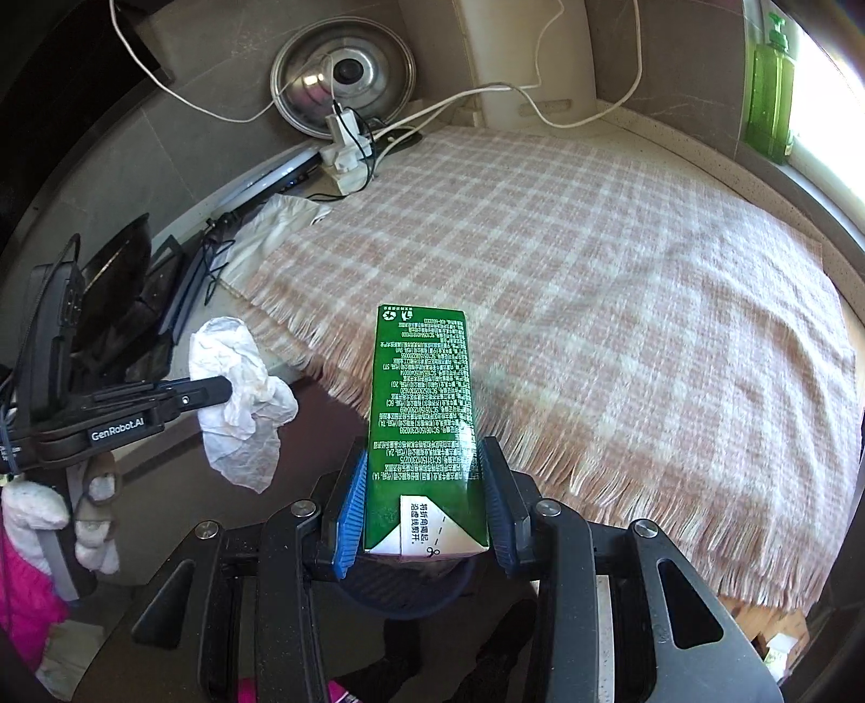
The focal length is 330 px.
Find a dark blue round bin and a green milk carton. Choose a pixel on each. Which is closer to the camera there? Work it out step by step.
Dark blue round bin: at (411, 590), depth ≈ 46.1 cm
Green milk carton: at (422, 422), depth ≈ 11.6 cm
Compare the depths: 11.6 < 46.1
Closer: green milk carton
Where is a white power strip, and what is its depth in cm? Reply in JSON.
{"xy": [346, 157], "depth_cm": 42.0}
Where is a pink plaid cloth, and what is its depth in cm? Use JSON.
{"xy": [622, 282], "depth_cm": 23.3}
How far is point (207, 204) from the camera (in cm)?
57.6
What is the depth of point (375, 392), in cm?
12.1
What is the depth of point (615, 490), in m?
0.152
